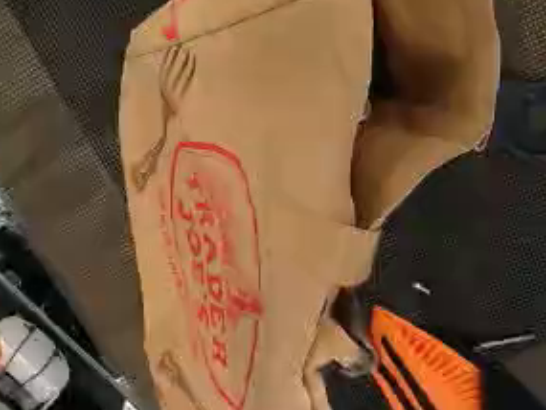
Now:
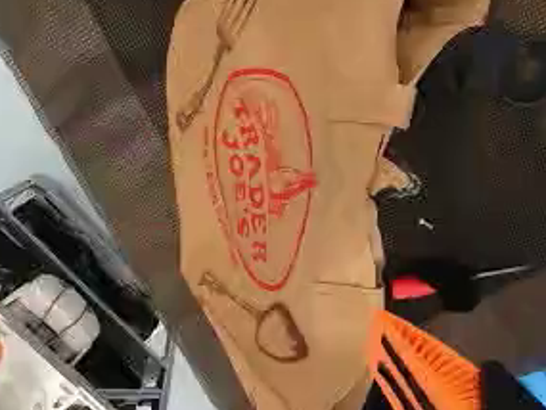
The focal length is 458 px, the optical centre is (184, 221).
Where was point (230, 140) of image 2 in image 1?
[186, 212]
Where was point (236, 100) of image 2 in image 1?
[188, 171]
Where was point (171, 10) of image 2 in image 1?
[119, 52]
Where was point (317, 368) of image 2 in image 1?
out of view
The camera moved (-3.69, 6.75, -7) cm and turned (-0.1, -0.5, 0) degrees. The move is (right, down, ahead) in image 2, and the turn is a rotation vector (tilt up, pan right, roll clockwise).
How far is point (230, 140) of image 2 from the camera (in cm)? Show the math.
Match in image 1: (186, 212)
Lens distortion: small
With the camera's turn undone = (186, 212) rotated by (0.1, 0.5, 0) degrees = (190, 211)
Disparity in y = 211 - 140 = 71 px
Pixels from centre = 211 - 221 = -10 px
Depth = (focal length * move down - pixels from centre * move ahead) / disparity = (458 * 6.75 - (-10) * (-7)) / 71 = (3091.5 - 70) / 71 = 3021.5 / 71 = 42.6 cm
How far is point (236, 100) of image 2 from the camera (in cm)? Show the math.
Match in image 1: (188, 171)
Lens distortion: small
With the camera's turn undone = (188, 171) rotated by (0.1, 0.5, 0) degrees = (192, 170)
Disparity in y = 170 - 100 = 70 px
Pixels from centre = 170 - 221 = -51 px
Depth = (focal length * move down - pixels from centre * move ahead) / disparity = (458 * 6.75 - (-51) * (-7)) / 70 = (3091.5 - 357) / 70 = 2734.5 / 70 = 39.1 cm
